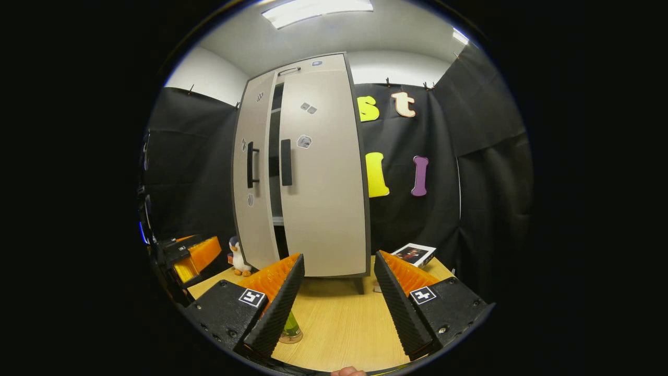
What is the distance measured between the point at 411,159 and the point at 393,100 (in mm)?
505

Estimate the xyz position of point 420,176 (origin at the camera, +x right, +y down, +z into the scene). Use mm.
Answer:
(522, -164, 845)

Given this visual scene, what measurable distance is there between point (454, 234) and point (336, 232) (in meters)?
1.001

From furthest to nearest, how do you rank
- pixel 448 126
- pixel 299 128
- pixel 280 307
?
pixel 448 126, pixel 299 128, pixel 280 307

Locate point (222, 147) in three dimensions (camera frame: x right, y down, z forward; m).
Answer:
(-0.748, -0.406, 0.781)

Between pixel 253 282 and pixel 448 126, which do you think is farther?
pixel 448 126

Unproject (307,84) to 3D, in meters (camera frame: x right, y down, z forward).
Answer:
(-0.083, -0.408, 0.343)

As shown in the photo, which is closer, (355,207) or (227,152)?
(355,207)

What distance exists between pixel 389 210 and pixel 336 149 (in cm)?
64.6

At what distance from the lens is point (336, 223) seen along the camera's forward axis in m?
0.378

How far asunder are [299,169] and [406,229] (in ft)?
2.623

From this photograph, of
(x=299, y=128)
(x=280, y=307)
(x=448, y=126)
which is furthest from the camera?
(x=448, y=126)

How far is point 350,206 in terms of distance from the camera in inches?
14.74

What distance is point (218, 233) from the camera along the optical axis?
76.2cm

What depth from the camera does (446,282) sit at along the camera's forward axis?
0.064 metres

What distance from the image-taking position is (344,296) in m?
0.448

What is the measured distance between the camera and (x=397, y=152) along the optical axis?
842 millimetres

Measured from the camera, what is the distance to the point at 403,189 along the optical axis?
0.866 m

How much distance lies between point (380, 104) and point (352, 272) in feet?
3.484

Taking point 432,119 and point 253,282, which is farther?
point 432,119

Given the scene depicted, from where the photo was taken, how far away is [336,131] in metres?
0.359

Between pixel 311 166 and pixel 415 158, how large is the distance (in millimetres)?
746

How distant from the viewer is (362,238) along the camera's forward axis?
38.1cm
